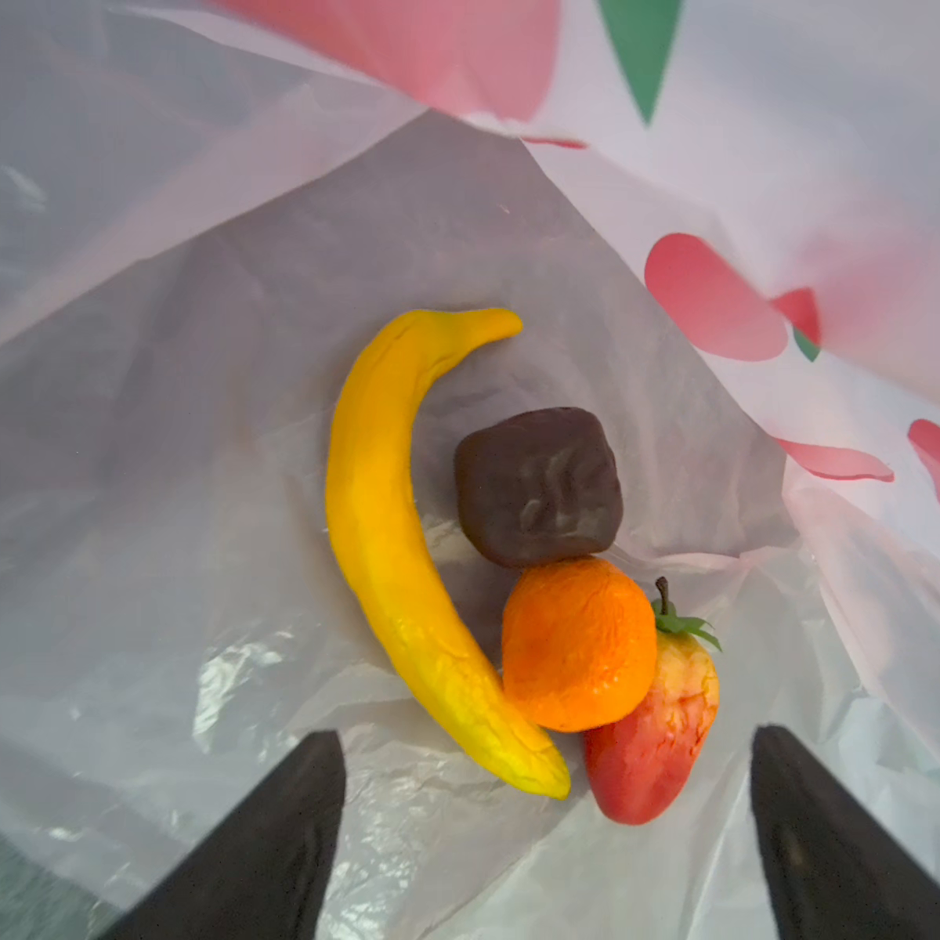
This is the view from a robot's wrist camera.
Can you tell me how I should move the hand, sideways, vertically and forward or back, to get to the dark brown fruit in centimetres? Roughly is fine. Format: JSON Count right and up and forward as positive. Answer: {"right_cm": 0, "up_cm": 0, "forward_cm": 9}
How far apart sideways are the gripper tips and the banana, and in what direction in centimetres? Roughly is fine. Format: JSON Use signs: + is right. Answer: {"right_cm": -4}
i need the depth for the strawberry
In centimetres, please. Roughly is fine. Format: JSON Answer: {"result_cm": 20}
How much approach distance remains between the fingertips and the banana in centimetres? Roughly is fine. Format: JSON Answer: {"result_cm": 8}
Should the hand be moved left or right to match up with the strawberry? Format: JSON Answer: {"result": "right"}
